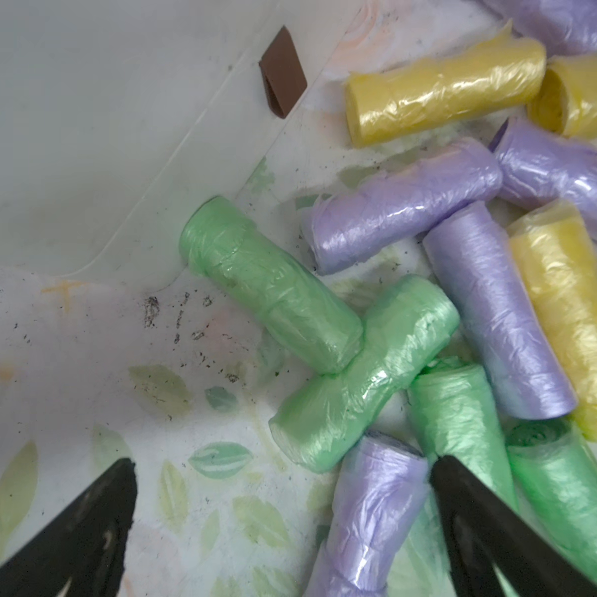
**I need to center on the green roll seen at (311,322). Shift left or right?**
Right!

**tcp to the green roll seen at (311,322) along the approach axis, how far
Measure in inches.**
About 3.3 in, forward only.

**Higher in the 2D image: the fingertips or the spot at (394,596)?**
In the 2D image, the fingertips appear higher than the spot at (394,596).

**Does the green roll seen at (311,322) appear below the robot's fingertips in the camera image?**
No.

